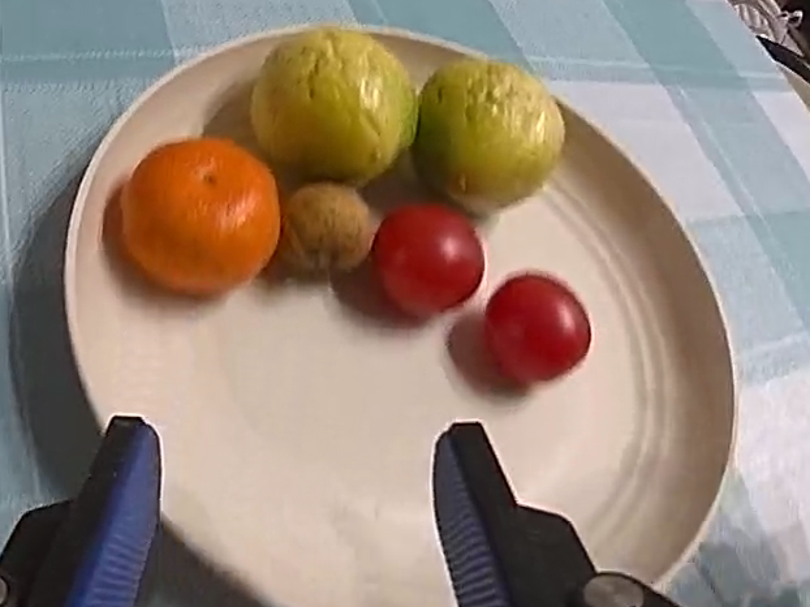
From the camera's view, a person staring at the small brown round fruit seen at (328, 224) hears 'look at the small red tomato seen at (538, 330)'. Which way do they turn, right or left? Return JSON.
Answer:
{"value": "right"}
Which direction, as seen by the camera, would carry the small red tomato seen at (538, 330) away from the small brown round fruit seen at (328, 224) rather than toward it: right or left? Return JSON.
Answer:
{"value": "right"}
If you slide a card upward over the picture from the bottom, which of the small brown round fruit seen at (328, 224) or the small red tomato seen at (538, 330) disappears sooner? Return JSON.
Answer:
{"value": "the small red tomato"}
